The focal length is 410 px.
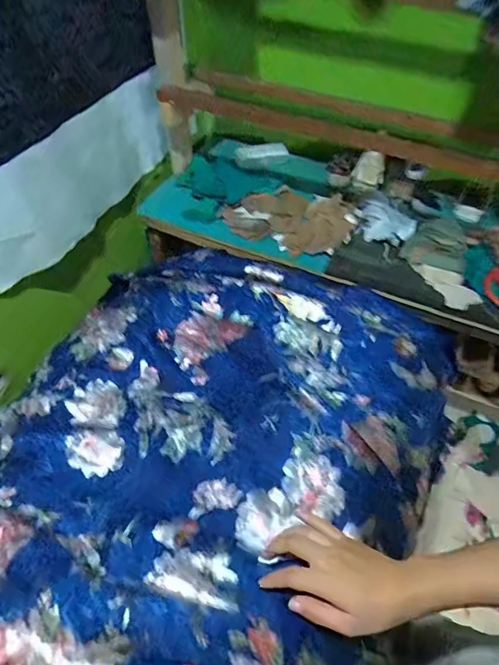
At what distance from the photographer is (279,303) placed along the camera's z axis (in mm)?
644

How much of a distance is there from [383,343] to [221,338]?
0.241m

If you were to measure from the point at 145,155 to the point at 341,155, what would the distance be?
1.721ft

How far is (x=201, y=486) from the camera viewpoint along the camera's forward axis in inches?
19.44

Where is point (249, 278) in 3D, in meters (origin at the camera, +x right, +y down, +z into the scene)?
(0.000, -0.089, 0.678)

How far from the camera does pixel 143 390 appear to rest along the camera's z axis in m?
0.582

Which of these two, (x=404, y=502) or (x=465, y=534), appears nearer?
(x=404, y=502)

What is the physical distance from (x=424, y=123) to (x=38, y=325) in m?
0.962

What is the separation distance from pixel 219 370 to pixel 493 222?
2.697ft

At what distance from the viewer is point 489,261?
877 millimetres

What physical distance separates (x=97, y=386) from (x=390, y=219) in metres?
0.753

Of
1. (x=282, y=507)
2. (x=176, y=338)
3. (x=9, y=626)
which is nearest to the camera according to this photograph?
(x=9, y=626)

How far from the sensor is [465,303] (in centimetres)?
84.9

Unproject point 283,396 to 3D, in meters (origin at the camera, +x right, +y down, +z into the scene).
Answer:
(0.043, 0.081, 0.521)

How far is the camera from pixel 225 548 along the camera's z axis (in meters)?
0.434

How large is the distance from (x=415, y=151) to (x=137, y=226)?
677 millimetres

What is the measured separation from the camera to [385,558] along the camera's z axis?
399mm

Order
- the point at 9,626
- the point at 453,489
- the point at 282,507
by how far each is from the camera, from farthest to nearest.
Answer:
the point at 453,489 → the point at 282,507 → the point at 9,626

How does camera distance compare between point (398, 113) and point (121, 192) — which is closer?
point (398, 113)

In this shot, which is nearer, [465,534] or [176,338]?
[176,338]

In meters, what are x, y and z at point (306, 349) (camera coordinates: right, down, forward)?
(0.081, 0.024, 0.581)

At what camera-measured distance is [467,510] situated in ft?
3.746

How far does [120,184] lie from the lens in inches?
39.94
